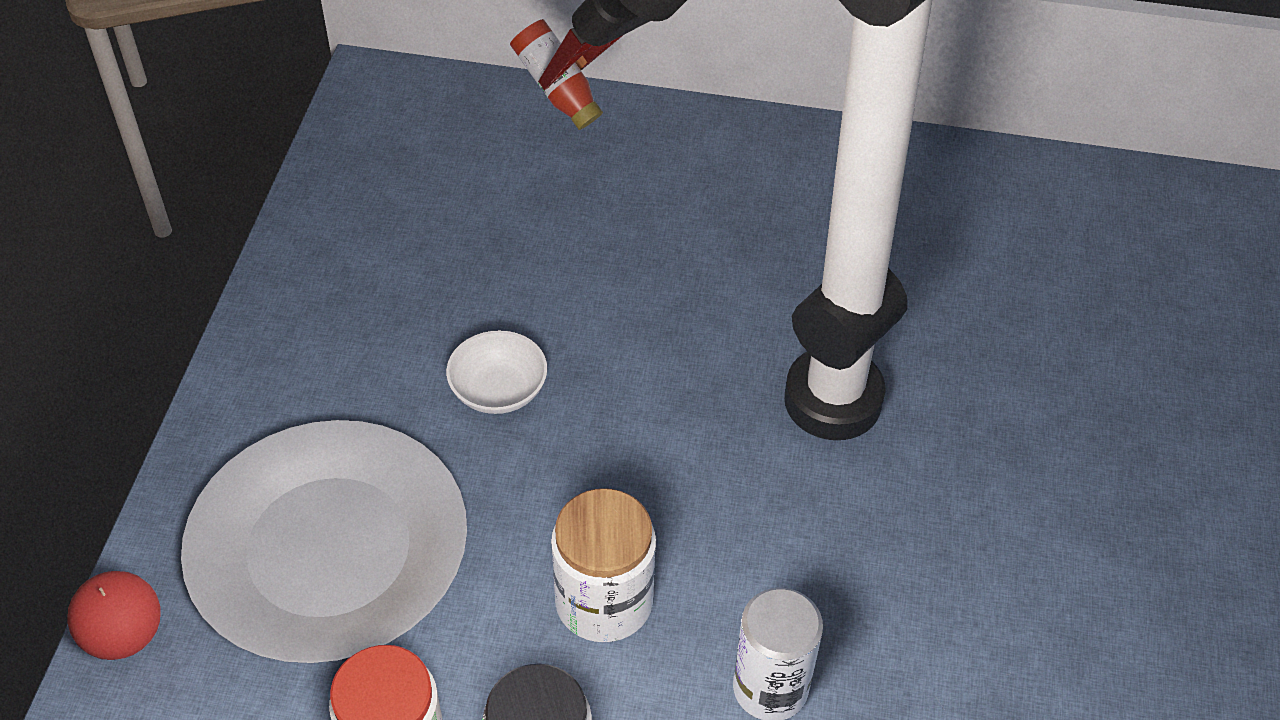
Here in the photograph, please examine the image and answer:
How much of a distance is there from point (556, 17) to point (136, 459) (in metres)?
0.960

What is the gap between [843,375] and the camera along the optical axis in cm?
144.7

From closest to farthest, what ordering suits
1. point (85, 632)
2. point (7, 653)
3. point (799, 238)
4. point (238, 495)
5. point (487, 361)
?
point (85, 632)
point (238, 495)
point (487, 361)
point (799, 238)
point (7, 653)

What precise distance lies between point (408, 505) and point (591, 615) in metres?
0.229

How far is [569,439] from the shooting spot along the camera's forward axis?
4.910 ft

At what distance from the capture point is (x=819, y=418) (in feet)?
4.845

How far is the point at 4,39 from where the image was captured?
2801mm

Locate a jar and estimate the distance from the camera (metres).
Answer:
[603,565], 1.265 metres

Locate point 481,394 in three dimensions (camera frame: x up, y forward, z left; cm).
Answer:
(-3.4, 152.4, 15.8)

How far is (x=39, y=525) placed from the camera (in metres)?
2.159

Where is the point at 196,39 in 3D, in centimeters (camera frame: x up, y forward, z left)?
(58.9, 280.9, 81.5)

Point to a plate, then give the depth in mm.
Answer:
(324,541), 1416 mm

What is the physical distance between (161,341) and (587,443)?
44.08 inches

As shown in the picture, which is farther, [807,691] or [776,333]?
[776,333]

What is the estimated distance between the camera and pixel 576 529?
4.220ft

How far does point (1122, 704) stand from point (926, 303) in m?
0.472

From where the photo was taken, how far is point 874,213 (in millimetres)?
1279

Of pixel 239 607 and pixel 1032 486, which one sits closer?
pixel 239 607

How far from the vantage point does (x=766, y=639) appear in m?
1.229
